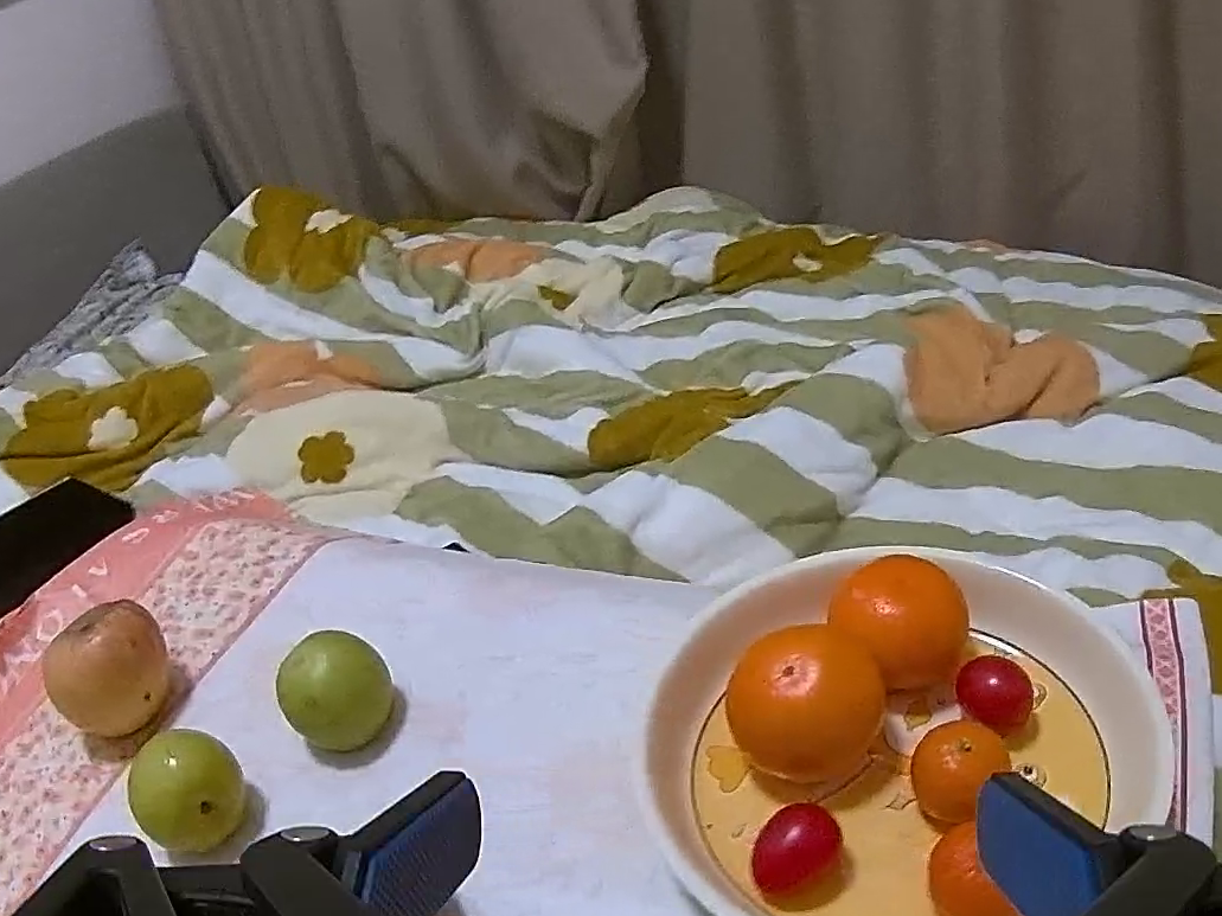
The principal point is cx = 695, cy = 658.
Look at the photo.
Give me the signed offset of the mandarin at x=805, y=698 from the camera along each of the axes x right, y down, z forward, in inches.
(1.1, 1.7, 12.0)
